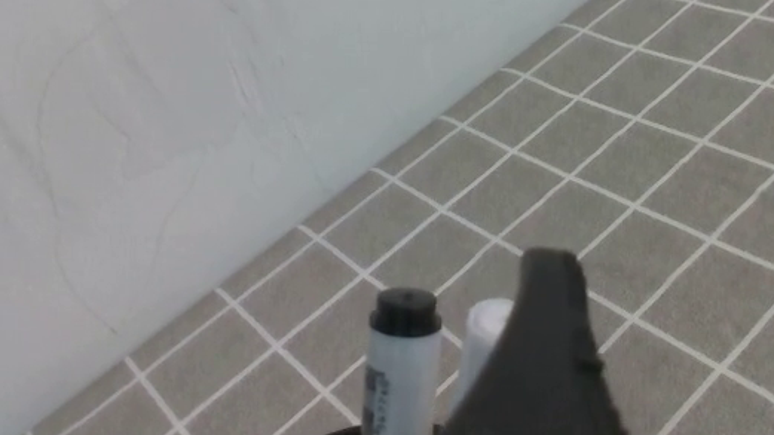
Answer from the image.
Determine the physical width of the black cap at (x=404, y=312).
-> 0.013m.
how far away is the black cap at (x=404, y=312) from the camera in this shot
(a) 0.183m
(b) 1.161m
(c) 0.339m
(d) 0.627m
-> a
